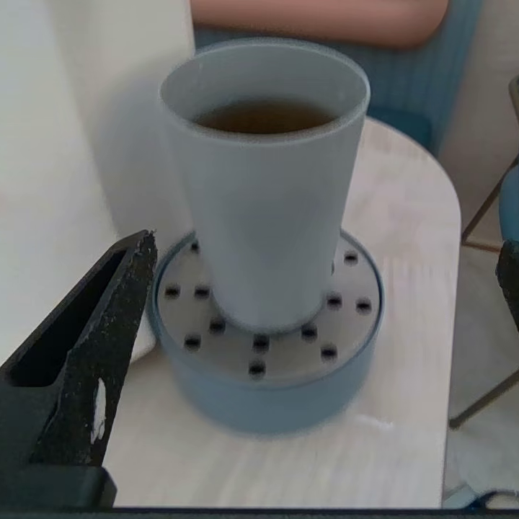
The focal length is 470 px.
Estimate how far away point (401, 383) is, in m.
0.263
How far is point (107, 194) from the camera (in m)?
0.191
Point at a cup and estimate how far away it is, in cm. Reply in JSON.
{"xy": [266, 181], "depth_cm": 16.1}
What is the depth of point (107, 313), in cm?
9.6
